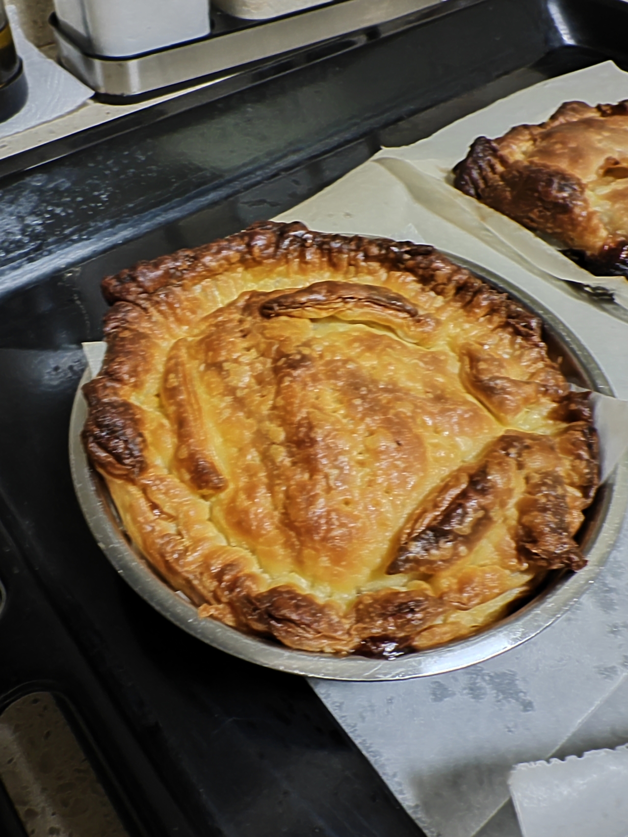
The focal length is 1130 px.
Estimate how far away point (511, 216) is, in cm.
69.4
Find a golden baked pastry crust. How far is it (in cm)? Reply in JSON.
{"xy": [339, 439], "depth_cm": 47.8}
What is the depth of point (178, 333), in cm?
53.8
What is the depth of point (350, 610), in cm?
45.2
